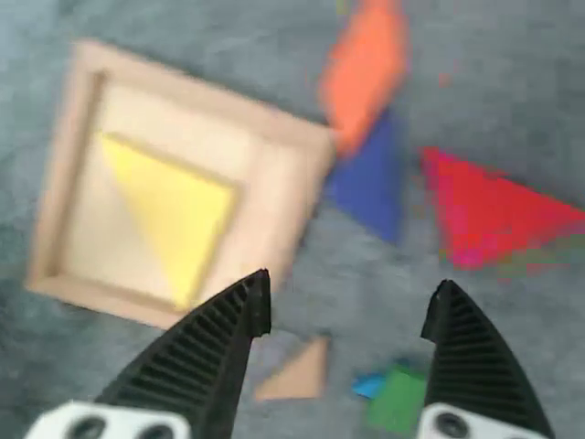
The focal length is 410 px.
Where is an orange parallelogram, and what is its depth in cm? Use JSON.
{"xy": [366, 68], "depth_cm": 18.4}
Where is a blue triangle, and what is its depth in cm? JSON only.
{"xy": [369, 178], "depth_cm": 19.5}
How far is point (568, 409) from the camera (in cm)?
24.0
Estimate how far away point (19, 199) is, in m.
0.205
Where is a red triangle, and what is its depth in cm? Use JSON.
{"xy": [490, 215], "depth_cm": 20.2}
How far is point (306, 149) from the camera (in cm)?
19.4
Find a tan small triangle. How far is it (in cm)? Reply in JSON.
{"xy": [296, 369], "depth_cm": 22.5}
